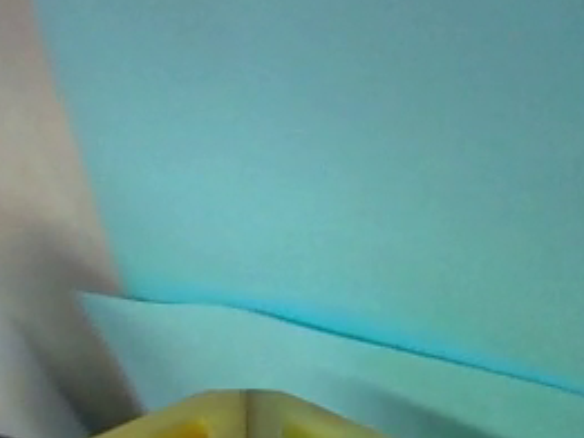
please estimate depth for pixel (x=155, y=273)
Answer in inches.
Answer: 5.8in.
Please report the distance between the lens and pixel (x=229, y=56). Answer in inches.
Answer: 4.4in.
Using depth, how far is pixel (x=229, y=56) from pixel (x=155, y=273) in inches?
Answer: 1.9in.
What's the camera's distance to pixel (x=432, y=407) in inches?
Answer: 4.2in.
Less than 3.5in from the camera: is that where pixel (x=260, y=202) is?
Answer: Nope.
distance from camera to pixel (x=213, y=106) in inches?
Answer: 4.6in.
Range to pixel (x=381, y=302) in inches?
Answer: 4.2in.
